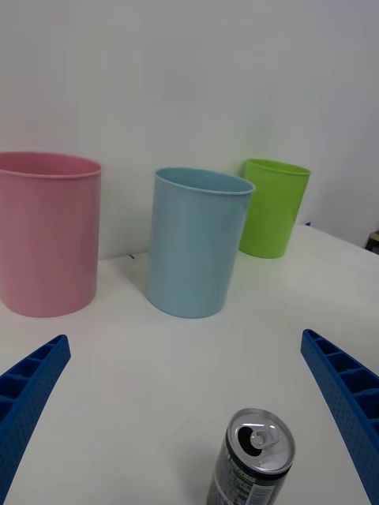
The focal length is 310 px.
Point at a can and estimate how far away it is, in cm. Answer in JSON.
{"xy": [250, 464], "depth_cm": 22.0}
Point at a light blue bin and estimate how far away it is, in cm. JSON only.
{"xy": [197, 241], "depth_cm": 46.9}
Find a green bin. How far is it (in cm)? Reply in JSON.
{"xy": [272, 206], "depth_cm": 74.5}
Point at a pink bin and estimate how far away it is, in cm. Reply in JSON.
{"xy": [47, 233], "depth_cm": 43.1}
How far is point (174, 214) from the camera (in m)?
0.459
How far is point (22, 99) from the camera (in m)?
0.475
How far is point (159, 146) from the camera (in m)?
0.643
